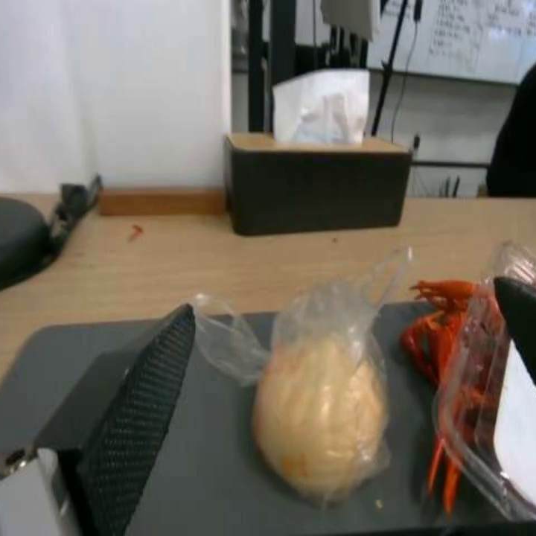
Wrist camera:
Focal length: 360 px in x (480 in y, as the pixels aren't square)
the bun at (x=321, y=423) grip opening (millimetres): 74
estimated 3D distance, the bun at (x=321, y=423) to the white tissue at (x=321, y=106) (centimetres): 35.6
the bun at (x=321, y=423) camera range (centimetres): 18.3
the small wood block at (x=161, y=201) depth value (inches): 18.0
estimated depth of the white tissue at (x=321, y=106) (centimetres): 46.4
